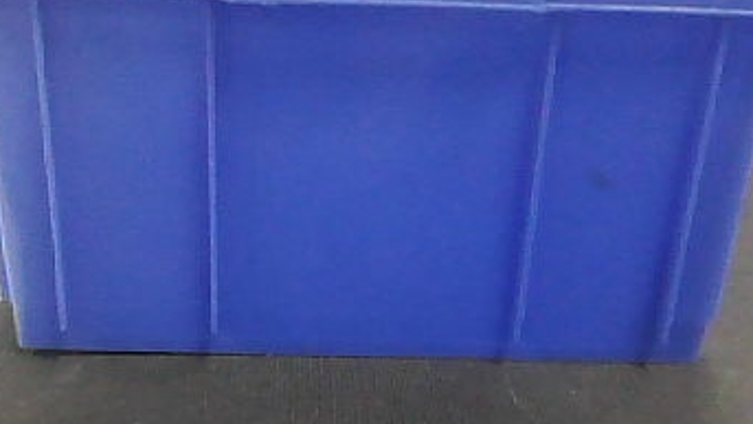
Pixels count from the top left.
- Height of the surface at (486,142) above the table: 106 mm.
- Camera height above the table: 207 mm.
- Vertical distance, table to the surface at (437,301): 33 mm.
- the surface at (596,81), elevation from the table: 131 mm.
